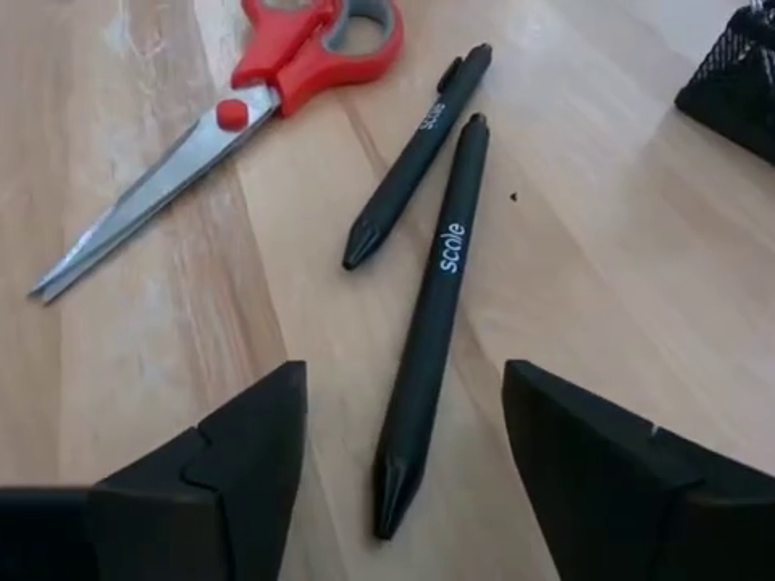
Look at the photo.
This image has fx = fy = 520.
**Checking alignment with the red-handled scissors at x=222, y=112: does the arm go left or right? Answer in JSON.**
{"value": "left"}

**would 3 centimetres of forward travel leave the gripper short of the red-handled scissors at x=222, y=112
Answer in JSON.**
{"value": true}

